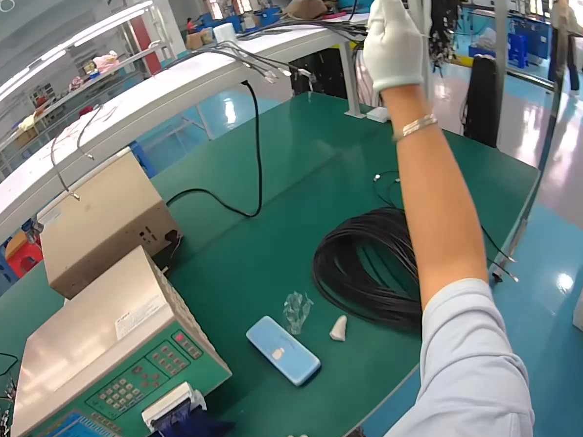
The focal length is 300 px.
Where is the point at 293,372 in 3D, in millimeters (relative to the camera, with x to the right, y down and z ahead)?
(6, 276, 490)

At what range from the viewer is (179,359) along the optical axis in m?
0.389

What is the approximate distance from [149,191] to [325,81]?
134.3cm

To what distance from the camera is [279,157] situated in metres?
1.036

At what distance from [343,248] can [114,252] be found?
0.615m

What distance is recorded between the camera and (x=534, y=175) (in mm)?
850

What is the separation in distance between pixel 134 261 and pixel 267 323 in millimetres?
309

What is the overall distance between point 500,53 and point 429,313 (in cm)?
102.3

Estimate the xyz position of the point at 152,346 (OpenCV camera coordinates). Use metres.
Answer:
(-0.191, 0.177, 0.358)

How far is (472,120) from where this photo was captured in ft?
3.136

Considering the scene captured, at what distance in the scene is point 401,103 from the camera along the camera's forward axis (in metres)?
0.311

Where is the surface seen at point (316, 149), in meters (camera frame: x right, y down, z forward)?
(0.092, -0.250, 1.061)

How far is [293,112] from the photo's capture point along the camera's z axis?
1386 millimetres

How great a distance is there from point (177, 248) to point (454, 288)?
2.463ft

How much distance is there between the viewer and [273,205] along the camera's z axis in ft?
2.920

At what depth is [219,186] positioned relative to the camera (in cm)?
99.9

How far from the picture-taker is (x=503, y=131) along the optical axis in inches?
154.15
